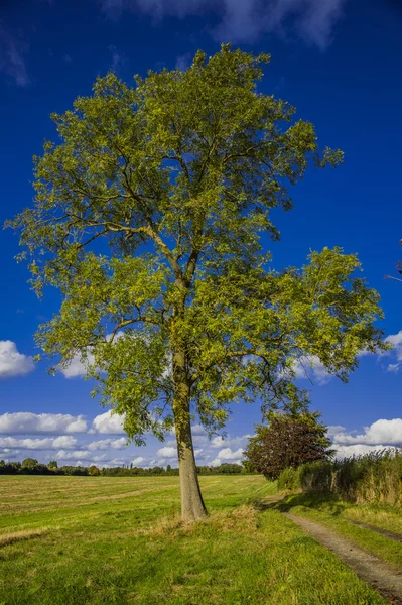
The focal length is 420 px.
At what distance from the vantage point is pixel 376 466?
24000 millimetres

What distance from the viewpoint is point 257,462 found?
44.7 m

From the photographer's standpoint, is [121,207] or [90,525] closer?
[90,525]

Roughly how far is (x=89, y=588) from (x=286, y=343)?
36.6 feet

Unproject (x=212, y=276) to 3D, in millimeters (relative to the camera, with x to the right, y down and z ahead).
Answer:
(523, -1214, 19844)

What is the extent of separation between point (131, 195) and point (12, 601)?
1820 cm

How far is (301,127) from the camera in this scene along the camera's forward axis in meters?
22.5

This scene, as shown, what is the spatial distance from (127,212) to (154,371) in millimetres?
10984

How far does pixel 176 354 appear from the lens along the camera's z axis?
19328 millimetres

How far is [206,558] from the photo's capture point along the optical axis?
11.8 meters

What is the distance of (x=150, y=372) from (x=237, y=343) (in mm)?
3797

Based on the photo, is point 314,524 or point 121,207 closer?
point 314,524

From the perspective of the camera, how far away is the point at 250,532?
1507 centimetres

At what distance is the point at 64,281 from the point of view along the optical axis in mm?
20984

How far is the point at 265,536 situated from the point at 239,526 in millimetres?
2329

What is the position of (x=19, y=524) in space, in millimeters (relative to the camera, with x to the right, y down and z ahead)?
(-12296, 15062, 28484)

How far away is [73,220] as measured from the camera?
2336cm

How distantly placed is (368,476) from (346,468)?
256 cm

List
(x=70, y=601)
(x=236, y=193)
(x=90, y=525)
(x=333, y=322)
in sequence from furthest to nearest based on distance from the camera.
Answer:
(x=236, y=193), (x=90, y=525), (x=333, y=322), (x=70, y=601)

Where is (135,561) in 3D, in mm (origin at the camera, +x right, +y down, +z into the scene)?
(-1866, 7362, 11969)

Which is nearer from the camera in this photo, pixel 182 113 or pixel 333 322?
pixel 333 322

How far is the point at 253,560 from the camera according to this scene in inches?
428

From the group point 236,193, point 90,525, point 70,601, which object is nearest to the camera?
point 70,601
